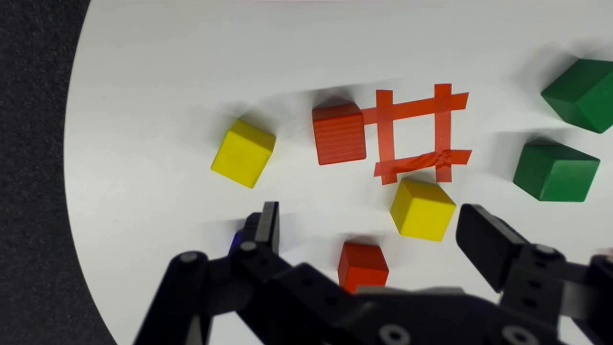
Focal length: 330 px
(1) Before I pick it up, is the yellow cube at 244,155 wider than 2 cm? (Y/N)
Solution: Y
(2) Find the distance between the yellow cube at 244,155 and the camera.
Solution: 33.5 cm
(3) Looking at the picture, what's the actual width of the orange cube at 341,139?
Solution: 4.9 cm
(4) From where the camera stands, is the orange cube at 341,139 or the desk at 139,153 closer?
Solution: The orange cube
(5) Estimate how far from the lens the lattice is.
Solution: 37.6 cm
